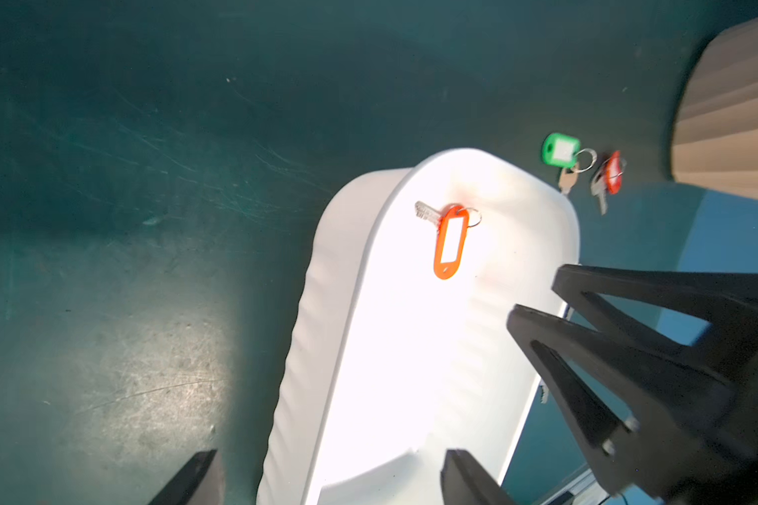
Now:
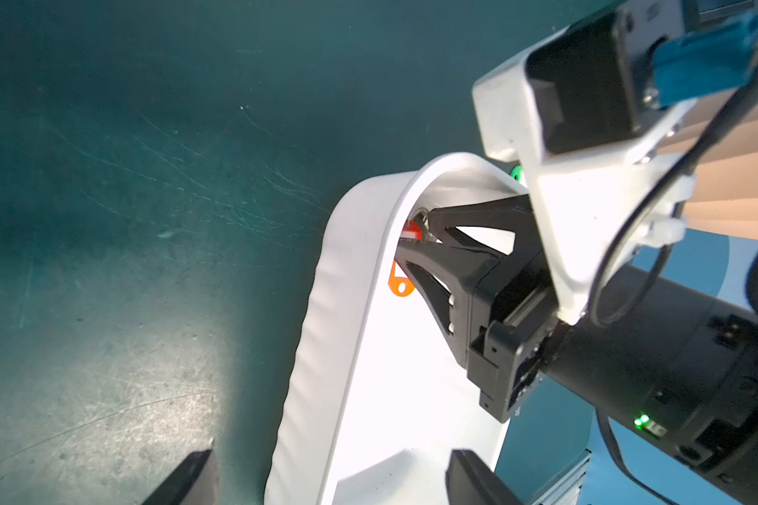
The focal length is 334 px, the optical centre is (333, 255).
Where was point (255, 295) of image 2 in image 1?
[252, 283]
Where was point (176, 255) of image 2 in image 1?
[163, 242]
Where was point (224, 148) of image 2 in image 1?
[210, 126]
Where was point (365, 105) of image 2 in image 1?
[370, 72]
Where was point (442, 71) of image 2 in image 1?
[461, 30]
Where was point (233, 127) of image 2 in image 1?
[219, 103]
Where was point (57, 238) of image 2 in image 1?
[36, 228]
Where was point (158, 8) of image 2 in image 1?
out of view
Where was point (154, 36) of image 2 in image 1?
[123, 4]
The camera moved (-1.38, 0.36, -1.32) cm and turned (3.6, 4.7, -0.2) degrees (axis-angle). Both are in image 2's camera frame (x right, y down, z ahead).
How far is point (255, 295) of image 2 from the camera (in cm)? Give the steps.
In image 1: (252, 283)
Lens distortion: small
Corrected for the turn = (252, 283) rotated by (-3.6, -4.7, 0.2) degrees = (221, 305)
Parallax in x = 221 - 255 = -34 px
Pixels from centre = 221 - 333 = -112 px
Depth = (focal length * move right - pixels from centre * move ahead) / parallax = (334 * (-1.38) - (-112) * (-1.32)) / (-34) = (-460.92 - 147.84) / (-34) = -608.76 / (-34) = 17.9 cm
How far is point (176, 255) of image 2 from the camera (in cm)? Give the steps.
In image 1: (163, 242)
Lens distortion: small
Corrected for the turn = (163, 242) rotated by (-3.6, -4.7, 0.2) degrees = (127, 262)
Parallax in x = 127 - 176 = -49 px
Pixels from centre = 127 - 333 = -206 px
Depth = (focal length * move right - pixels from centre * move ahead) / parallax = (334 * (-1.38) - (-206) * (-1.32)) / (-49) = (-460.92 - 271.92) / (-49) = -732.84 / (-49) = 15.0 cm
